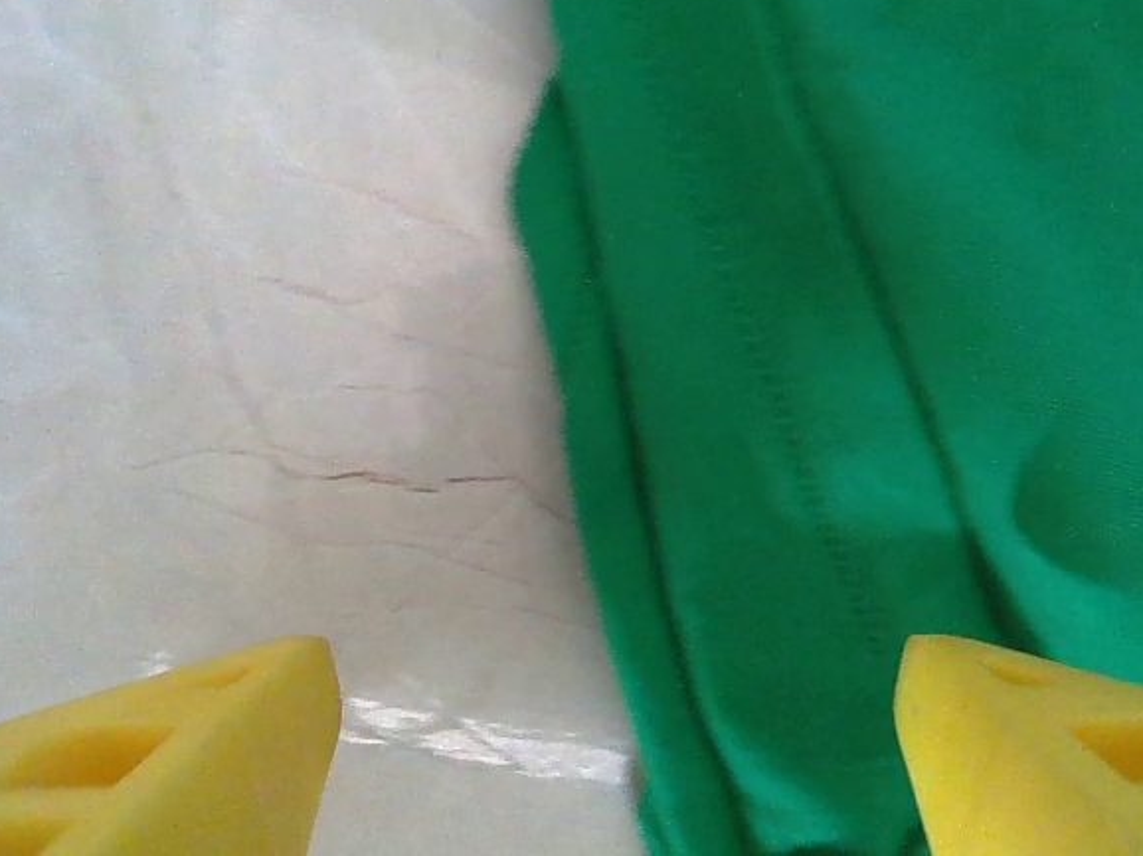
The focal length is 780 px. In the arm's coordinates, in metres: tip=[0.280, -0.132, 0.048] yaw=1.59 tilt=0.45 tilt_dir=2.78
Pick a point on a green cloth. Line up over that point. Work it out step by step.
Green cloth: at (888, 182)
Where the gripper would land: (582, 599)
Offset right in the image ≈ 0.046 m
Offset up in the image ≈ 0.065 m
Image right, in the arm's axes = (cos(yaw), sin(yaw)) = (cos(1.59), sin(1.59)) = (-0.019, 1.000)
Image up, in the arm's axes = (-sin(yaw), cos(yaw)) = (-1.000, -0.019)
Move = offset right × image right + offset up × image up = 0.046 × (-0.019, 1.000) + 0.065 × (-1.000, -0.019) = (-0.066, 0.045) m
New position = tip + move = (0.280, -0.132) + (-0.066, 0.045) = (0.214, -0.087) m
Length of the move = √((-0.066)² + 0.045²) = 0.080 m
Lined up to begin with (within 0.02 m)? 0.080 ≥ 0.02, so no
